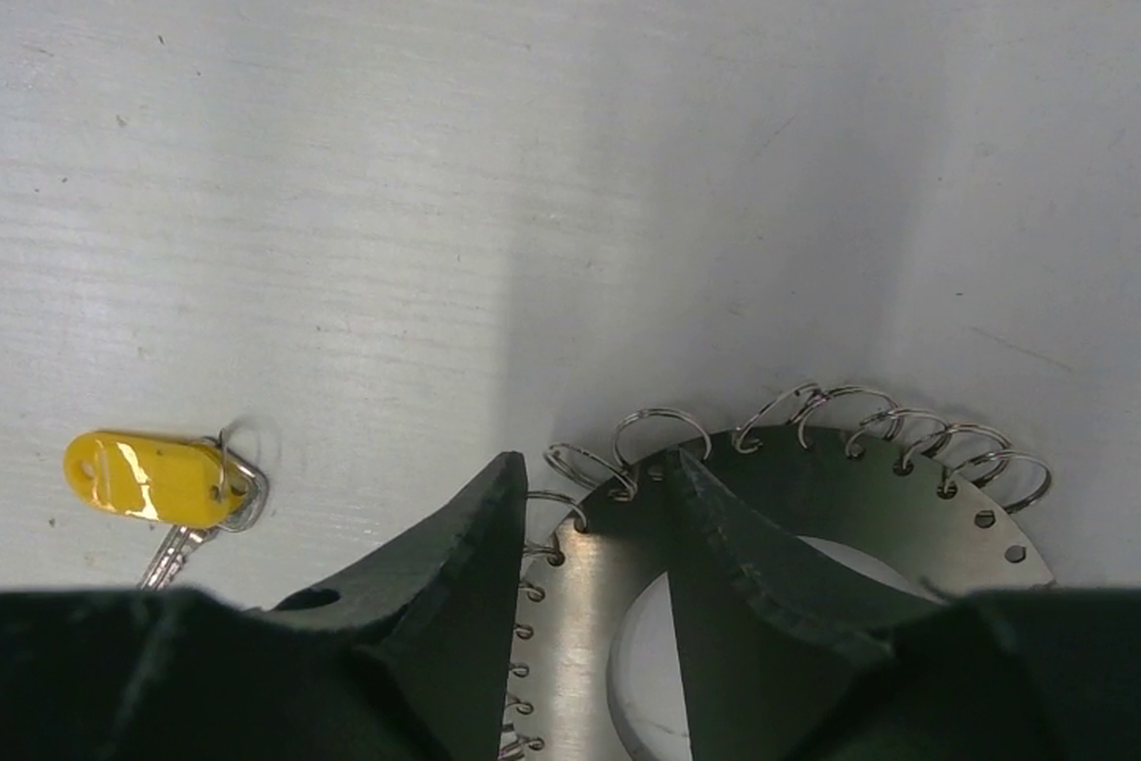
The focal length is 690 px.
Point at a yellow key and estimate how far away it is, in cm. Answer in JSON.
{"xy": [145, 476], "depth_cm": 17.5}
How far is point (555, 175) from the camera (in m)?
0.150
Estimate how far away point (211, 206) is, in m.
0.160
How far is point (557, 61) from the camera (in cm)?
14.5
